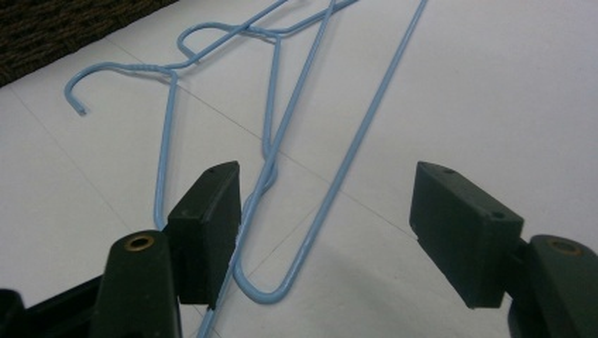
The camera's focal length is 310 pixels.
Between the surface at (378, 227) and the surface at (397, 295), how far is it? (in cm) 3.3 cm.
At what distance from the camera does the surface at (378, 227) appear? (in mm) 156 mm.
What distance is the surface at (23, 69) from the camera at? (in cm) 26.6 cm.
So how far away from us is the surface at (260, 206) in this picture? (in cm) 17.0 cm.
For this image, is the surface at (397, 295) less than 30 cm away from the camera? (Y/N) Y.
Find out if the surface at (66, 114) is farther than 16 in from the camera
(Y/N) N.
